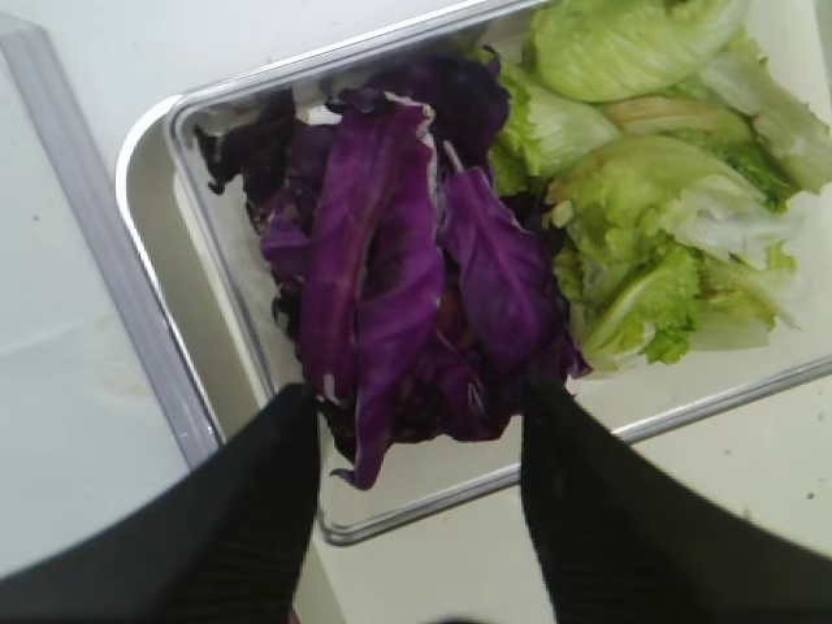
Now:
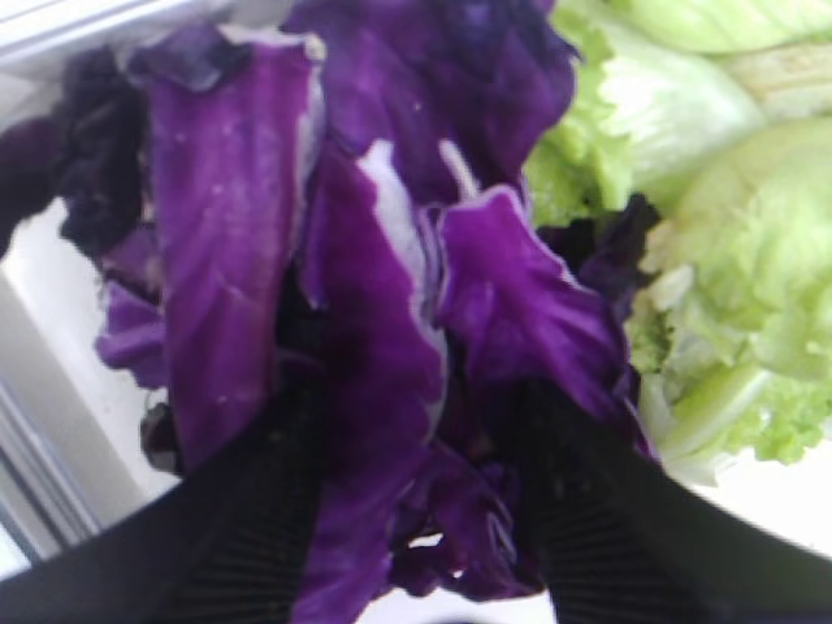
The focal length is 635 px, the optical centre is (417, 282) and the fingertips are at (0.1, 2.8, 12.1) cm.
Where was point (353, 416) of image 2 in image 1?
[392, 302]
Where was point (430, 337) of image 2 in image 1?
[437, 252]
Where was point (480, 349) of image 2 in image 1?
[467, 270]
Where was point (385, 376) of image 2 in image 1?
[411, 277]
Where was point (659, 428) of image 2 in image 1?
[580, 332]
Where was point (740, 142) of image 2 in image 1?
[605, 146]
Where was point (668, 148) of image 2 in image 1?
[570, 153]
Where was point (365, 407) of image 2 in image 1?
[400, 296]
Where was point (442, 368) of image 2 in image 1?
[442, 273]
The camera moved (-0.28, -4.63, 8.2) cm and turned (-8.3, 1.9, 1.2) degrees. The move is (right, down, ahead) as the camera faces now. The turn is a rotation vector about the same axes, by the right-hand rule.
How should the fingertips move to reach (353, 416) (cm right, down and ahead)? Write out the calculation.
Match in image 1: (392, 302)
Lens distortion: small
With the camera's turn undone = (392, 302) rotated by (8.3, -1.9, -1.2) degrees = (370, 210)
Disparity in y = 210 - 416 = -206 px
Pixels from centre = 210 - 282 = -72 px
Depth = (focal length · move down - pixels from centre · move ahead) / disparity = (635 · (-4.63) - (-72) · 8.2) / (-206) = (-2940.05 - (-590.4)) / (-206) = -2349.65 / (-206) = 11.4 cm
Right of the camera = (x - centre x) · depth / focal length = (353 - 417) · 11.4 / 635 = -1.1 cm
Down from the camera = (y - centre y) · depth / focal length = (416 - 282) · 11.4 / 635 = 2.4 cm
Offset = (right, down, depth) - fingertips = (-1.1, 2.4, 11.4) - (0.1, 2.8, 12.1) = (-1.2, -0.4, -0.7) cm
If I closed now, would that point be between the fingertips? yes
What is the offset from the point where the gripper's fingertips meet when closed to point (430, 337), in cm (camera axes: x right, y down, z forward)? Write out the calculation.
Match in image 1: (437, 252)
Lens distortion: small
With the camera's turn undone = (437, 252) rotated by (8.3, -1.9, -1.2) degrees = (414, 158)
Disparity in y = 158 - 337 = -179 px
Pixels from centre = 158 - 282 = -124 px
Depth = (focal length · move down - pixels from centre · move ahead) / disparity = (635 · (-4.63) - (-124) · 8.2) / (-179) = (-2940.05 - (-1016.8)) / (-179) = -1923.25 / (-179) = 10.7 cm
Right of the camera = (x - centre x) · depth / focal length = (430 - 417) · 10.7 / 635 = 0.2 cm
Down from the camera = (y - centre y) · depth / focal length = (337 - 282) · 10.7 / 635 = 0.9 cm
Offset = (right, down, depth) - fingertips = (0.2, 0.9, 10.7) - (0.1, 2.8, 12.1) = (0.1, -1.9, -1.4) cm
If I closed now, would that point be between the fingertips? no
